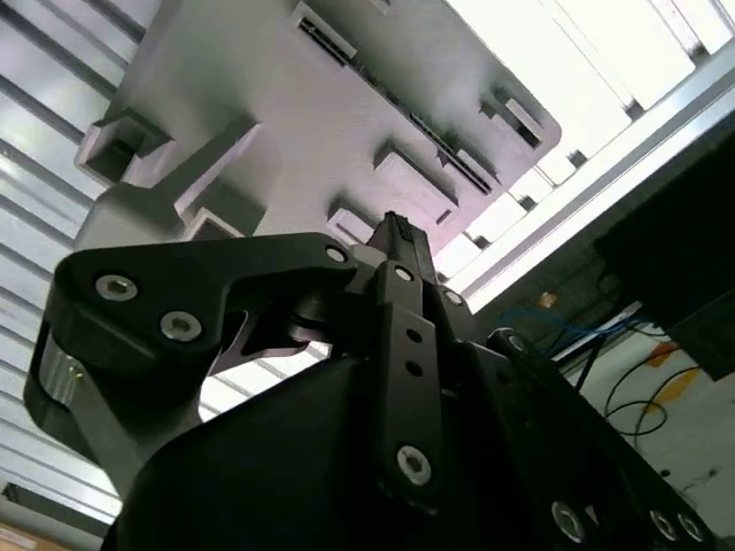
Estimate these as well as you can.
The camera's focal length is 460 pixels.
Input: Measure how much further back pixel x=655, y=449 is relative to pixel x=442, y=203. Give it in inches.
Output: 47.1 inches.
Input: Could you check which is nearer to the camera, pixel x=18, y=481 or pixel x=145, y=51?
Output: Pixel x=145, y=51.
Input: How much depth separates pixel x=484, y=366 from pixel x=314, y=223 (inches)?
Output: 8.2 inches.
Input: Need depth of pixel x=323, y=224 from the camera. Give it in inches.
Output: 12.0 inches.
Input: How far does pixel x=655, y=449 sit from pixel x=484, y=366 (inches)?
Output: 69.1 inches.
